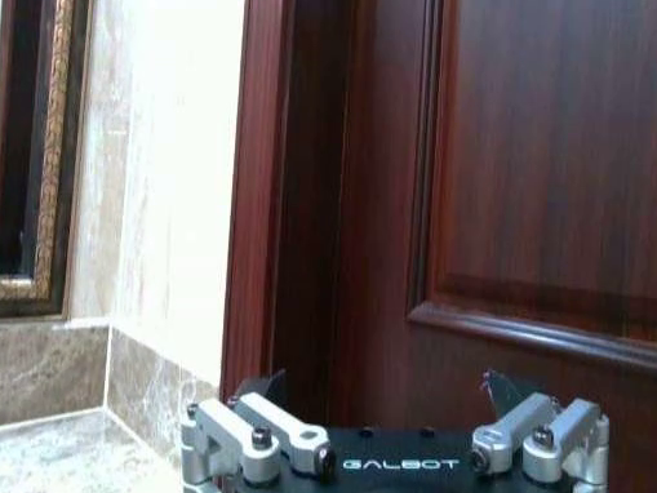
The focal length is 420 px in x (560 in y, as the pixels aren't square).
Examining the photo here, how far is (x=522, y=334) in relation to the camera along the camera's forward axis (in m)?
0.383

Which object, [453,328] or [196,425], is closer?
[196,425]

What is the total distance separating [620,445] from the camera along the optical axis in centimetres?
32.6

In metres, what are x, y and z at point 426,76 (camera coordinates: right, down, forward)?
(0.113, -0.147, 0.474)

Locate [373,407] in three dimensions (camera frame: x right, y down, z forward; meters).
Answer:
(0.054, 0.143, 0.498)

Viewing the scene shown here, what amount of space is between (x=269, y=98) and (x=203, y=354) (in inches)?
10.86

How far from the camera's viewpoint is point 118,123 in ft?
2.591

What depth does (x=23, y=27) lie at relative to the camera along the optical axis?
1.524 meters

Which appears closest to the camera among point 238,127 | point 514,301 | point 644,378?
point 644,378

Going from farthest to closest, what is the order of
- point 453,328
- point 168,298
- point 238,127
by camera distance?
point 168,298 → point 238,127 → point 453,328

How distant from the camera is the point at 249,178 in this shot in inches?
19.74

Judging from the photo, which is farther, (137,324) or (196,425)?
(137,324)

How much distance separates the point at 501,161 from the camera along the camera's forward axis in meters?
0.410

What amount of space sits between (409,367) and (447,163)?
0.176m

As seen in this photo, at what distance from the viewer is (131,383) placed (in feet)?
2.288

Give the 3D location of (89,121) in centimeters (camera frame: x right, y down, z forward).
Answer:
(-40.2, -15.8, 74.1)

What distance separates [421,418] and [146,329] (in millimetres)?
468

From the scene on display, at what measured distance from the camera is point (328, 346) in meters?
0.542

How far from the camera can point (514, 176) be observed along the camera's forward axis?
40.0 cm

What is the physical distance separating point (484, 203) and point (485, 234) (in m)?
0.024

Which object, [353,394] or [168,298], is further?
[168,298]

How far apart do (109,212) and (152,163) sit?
0.111m

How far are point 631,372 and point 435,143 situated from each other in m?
0.251
